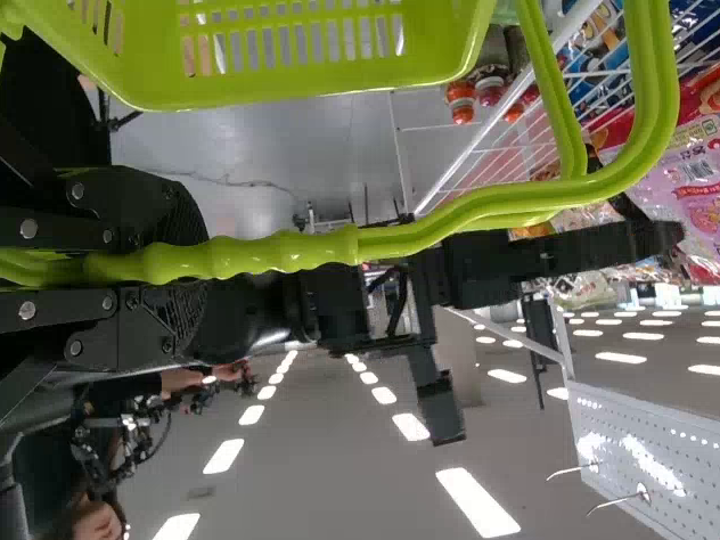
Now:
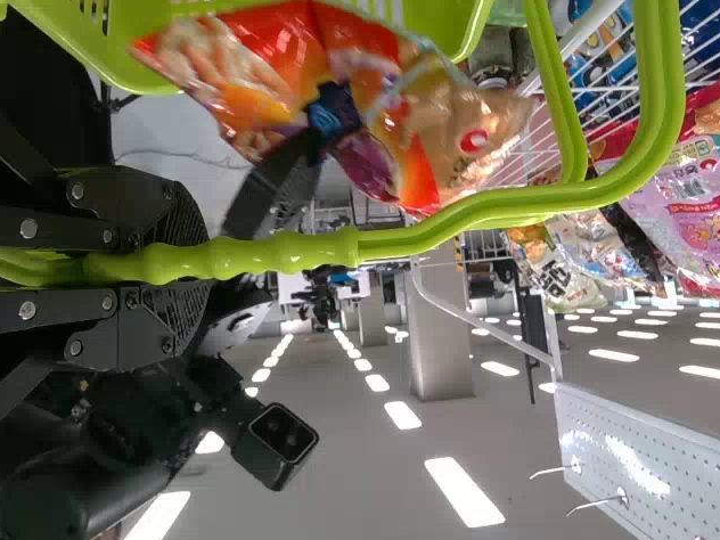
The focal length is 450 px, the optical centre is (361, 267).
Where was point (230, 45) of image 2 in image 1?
moved
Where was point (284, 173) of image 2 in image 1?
moved
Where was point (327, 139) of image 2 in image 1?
moved
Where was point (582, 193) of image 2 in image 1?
moved
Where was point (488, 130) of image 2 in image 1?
moved
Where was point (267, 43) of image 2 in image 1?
moved
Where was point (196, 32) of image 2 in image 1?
moved
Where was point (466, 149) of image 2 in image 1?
moved
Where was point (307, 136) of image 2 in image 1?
moved
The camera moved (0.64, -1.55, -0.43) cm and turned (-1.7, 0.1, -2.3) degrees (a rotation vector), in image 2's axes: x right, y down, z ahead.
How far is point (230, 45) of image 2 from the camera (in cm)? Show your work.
Same point in image 1: it moved, so can't triangulate
Estimated depth ≈ 21.3 cm
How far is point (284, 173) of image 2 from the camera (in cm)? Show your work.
Same point in image 1: it moved, so can't triangulate
Estimated depth ≈ 23.1 cm
